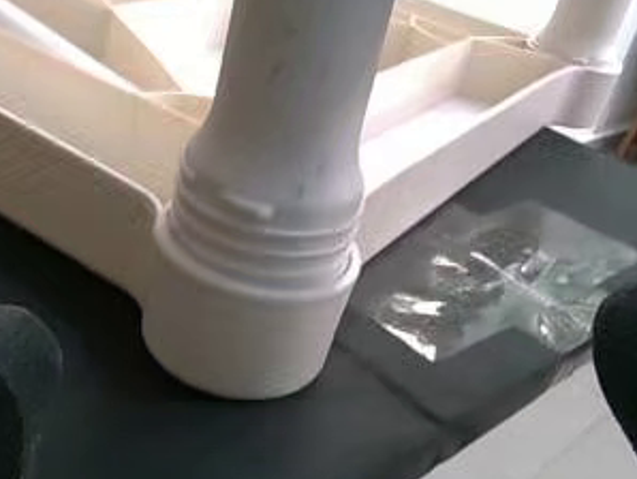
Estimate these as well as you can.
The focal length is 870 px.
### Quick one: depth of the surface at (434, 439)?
roughly 22.5 centimeters

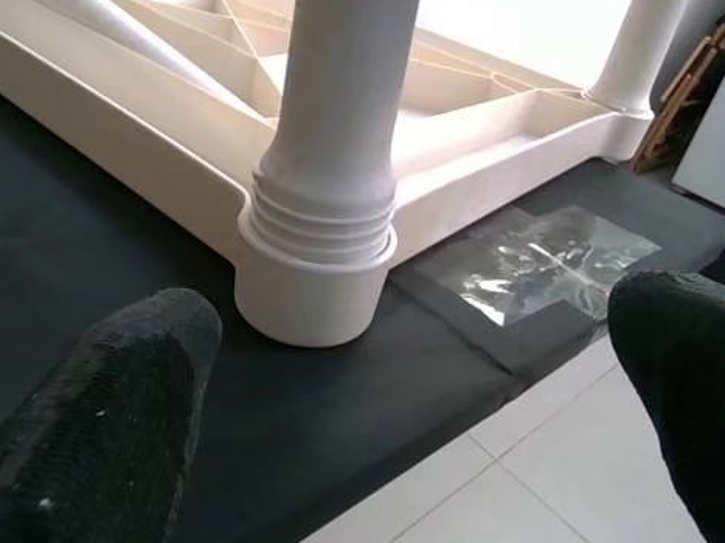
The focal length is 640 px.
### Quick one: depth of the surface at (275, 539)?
roughly 15.6 centimeters

